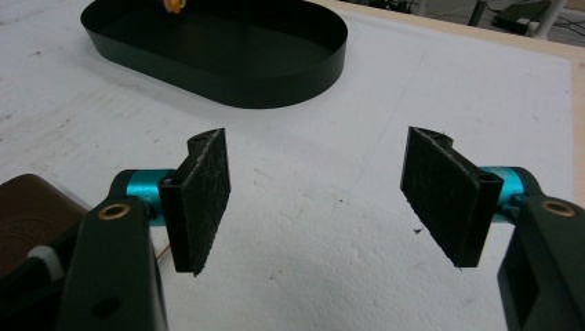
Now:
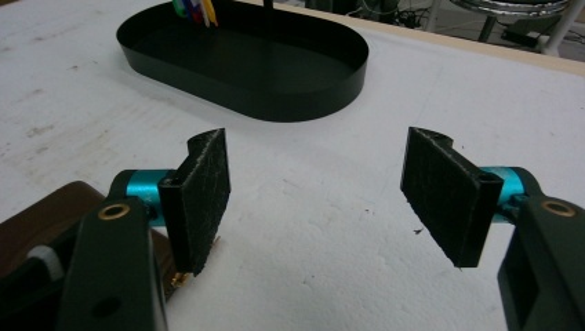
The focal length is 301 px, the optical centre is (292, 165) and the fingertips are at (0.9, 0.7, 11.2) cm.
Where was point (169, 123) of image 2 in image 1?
[136, 111]
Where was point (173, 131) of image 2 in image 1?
[140, 120]
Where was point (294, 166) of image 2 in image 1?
[266, 154]
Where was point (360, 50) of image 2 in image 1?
[339, 32]
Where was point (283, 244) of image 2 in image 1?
[250, 238]
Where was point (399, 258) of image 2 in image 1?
[373, 250]
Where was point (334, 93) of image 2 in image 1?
[312, 77]
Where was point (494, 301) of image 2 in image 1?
[471, 294]
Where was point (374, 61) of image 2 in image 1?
[354, 44]
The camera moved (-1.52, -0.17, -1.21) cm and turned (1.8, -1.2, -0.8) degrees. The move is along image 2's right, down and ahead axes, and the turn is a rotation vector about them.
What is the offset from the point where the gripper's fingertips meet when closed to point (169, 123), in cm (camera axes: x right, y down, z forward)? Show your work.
Match in image 1: (136, 111)
Lens distortion: small
Without the rotation = (136, 111) rotated by (-1.8, 1.2, 0.8) degrees = (145, 119)
Disparity in x = 145 - 169 = -24 px
Pixels from centre = 145 - 292 = -147 px
Depth = (focal length · move right - pixels from centre · move ahead) / disparity = (301 · (-1.52) - (-147) · (-1.21)) / (-24) = (-457.52 - 177.87) / (-24) = -635.39 / (-24) = 26.5 cm
Right of the camera = (x - centre x) · depth / focal length = (169 - 292) · 26.5 / 301 = -10.8 cm
Down from the camera = (y - centre y) · depth / focal length = (123 - 165) · 26.5 / 301 = -3.7 cm
From the fingertips = (right, down, depth) - fingertips = (-10.8, -3.7, 26.5) - (0.9, 0.7, 11.2) = (-11.7, -4.4, 15.3) cm
Would the fingertips close on that exact spot? no
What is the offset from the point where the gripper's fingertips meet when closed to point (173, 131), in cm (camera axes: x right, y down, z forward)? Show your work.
Match in image 1: (140, 120)
Lens distortion: small
Without the rotation = (140, 120) rotated by (-1.8, 1.2, 0.8) degrees = (149, 128)
Disparity in x = 149 - 173 = -24 px
Pixels from centre = 149 - 292 = -143 px
Depth = (focal length · move right - pixels from centre · move ahead) / disparity = (301 · (-1.52) - (-143) · (-1.21)) / (-24) = (-457.52 - 173.03) / (-24) = -630.55 / (-24) = 26.3 cm
Right of the camera = (x - centre x) · depth / focal length = (173 - 292) · 26.3 / 301 = -10.4 cm
Down from the camera = (y - centre y) · depth / focal length = (131 - 165) · 26.3 / 301 = -3.0 cm
From the fingertips = (right, down, depth) - fingertips = (-10.4, -3.0, 26.3) - (0.9, 0.7, 11.2) = (-11.3, -3.7, 15.1) cm
Would the fingertips close on that exact spot? no
